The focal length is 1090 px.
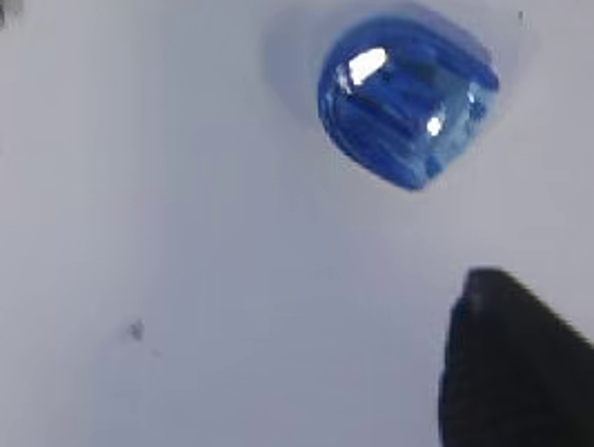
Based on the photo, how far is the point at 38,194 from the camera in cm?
30.1

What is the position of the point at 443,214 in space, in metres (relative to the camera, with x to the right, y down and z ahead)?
(0.038, -0.003, 0.291)

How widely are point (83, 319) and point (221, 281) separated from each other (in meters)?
0.043

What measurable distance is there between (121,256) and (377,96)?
0.089m

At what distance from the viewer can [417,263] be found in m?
0.297

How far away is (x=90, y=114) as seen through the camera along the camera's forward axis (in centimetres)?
29.0

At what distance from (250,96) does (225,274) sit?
5.2 centimetres

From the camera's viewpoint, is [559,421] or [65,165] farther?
[65,165]

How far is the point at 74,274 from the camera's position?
1.013ft

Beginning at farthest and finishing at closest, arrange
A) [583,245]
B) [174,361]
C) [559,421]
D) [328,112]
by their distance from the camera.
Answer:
[174,361] > [583,245] > [328,112] > [559,421]

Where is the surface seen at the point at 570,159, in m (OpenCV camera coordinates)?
(0.069, -0.017, 0.283)

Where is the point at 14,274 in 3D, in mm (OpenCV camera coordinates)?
(-81, 15, 311)

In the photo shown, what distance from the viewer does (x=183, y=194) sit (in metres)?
0.297

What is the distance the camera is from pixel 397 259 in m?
0.297

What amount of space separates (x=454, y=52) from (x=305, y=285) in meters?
0.080

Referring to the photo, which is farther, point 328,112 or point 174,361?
point 174,361

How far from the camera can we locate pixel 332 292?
303 mm

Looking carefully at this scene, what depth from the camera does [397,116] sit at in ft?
0.873

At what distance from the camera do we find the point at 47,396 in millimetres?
325

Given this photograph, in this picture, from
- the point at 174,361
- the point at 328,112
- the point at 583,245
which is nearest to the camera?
the point at 328,112

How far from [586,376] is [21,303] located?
0.240 meters

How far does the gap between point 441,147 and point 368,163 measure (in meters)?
0.018

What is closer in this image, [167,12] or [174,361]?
[167,12]
